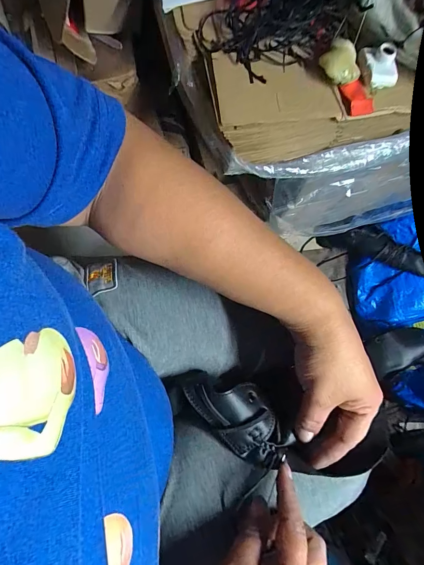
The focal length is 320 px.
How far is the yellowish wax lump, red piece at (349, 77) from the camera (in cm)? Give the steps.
Edge pixels: (335, 38), (362, 116)
True span parallel to the image plane ~ 8.4 cm
Apparent span = sqrt((362 - 335)**2 + (116 - 38)**2) = 83 px
Depth = focal length * true span / apparent span = 320 * 8.4 / 83 = 32.4 cm
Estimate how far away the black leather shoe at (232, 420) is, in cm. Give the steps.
Edge pixels: (201, 373), (277, 467)
True span parallel to the image plane ~ 11.3 cm
Apparent span = sqrt((277 - 201)**2 + (467 - 373)**2) = 121 px
Depth = focal length * true span / apparent span = 320 * 11.3 / 121 = 29.9 cm
